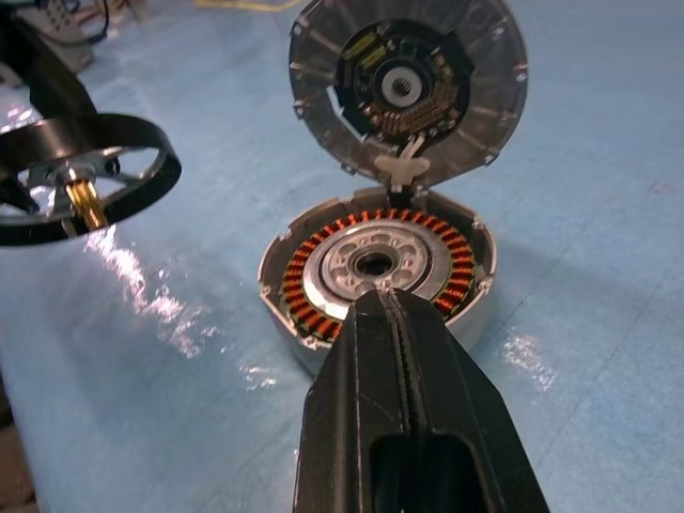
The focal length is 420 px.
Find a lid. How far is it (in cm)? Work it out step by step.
Location: (409, 88)
Edge pixels: (293, 92), (525, 92)
Size in the image = 525 - 293 = 232 px
Actual size ~ 9.4 cm
Depth = focal length * actual size / size in the image = 420 * 9.4 / 232 = 17.0 cm
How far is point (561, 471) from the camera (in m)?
0.134
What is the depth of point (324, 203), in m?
0.209
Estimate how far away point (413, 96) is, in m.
0.174
